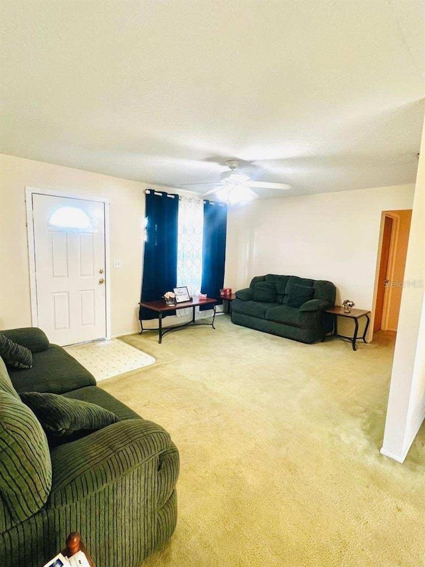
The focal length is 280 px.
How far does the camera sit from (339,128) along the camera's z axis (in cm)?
218

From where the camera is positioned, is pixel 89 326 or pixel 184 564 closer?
pixel 184 564

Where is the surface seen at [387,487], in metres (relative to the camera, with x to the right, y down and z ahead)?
(1.09, 1.27, 1.76)

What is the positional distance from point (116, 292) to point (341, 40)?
12.8 ft

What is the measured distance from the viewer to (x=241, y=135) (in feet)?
7.81

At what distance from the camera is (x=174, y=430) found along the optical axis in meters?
2.24

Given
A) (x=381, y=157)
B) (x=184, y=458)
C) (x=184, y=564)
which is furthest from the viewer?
(x=381, y=157)

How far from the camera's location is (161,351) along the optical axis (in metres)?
3.87

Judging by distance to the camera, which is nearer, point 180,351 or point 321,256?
point 180,351

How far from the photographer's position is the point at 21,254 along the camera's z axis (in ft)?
11.2

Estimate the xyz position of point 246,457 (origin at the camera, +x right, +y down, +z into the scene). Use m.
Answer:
(0.24, 1.22, 1.98)

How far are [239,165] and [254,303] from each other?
2.57m

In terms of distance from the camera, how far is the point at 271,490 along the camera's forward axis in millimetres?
1725

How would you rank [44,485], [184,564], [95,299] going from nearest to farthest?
[44,485]
[184,564]
[95,299]

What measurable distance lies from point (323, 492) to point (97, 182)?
165 inches

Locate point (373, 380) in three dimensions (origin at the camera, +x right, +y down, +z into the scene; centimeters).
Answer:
(181, 109, 317)

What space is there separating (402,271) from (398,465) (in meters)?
4.22

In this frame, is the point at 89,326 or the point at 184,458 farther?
the point at 89,326

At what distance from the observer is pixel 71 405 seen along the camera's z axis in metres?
1.34

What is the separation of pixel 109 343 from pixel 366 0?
4170 millimetres

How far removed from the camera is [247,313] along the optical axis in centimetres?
507

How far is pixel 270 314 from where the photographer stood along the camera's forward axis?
470 centimetres

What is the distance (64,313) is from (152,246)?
163 cm
